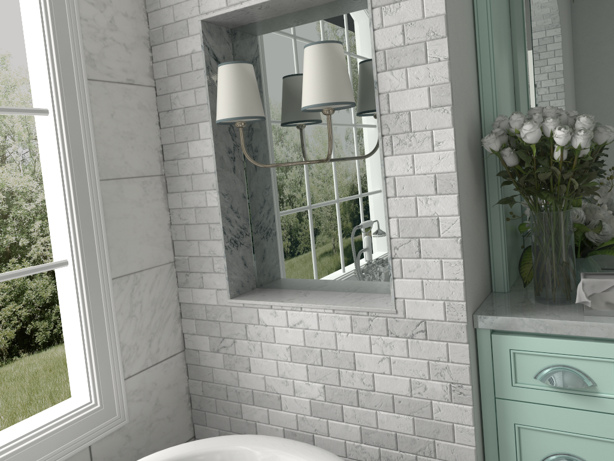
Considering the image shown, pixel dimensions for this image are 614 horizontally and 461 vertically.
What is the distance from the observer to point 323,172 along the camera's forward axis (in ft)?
6.71

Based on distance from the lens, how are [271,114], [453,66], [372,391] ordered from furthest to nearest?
[271,114]
[372,391]
[453,66]

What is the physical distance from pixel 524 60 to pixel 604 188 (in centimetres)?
64

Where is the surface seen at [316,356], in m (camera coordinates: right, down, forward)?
(0.04, 0.54, 1.94)

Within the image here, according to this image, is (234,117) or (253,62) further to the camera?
(253,62)

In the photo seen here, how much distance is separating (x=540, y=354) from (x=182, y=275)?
1389 millimetres

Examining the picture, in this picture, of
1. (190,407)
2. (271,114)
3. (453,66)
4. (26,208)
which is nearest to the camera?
(453,66)

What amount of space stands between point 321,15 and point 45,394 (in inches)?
277

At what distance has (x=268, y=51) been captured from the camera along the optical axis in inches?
82.9

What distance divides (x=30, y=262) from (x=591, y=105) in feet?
22.8

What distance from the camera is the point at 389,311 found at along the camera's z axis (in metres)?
1.77

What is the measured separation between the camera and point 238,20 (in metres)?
2.07

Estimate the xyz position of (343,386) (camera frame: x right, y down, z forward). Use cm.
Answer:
(13, 64, 190)

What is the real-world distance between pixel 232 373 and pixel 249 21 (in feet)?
4.63

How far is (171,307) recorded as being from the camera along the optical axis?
222 cm

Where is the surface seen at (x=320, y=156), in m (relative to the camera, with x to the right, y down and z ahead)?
(0.05, -0.20, 2.04)

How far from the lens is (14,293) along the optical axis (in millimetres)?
6813

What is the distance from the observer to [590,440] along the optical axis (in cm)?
158

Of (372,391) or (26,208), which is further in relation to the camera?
(26,208)

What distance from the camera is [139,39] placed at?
6.97 feet

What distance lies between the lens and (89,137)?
74.9 inches

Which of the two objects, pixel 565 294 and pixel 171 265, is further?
pixel 171 265

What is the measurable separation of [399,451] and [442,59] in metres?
1.30
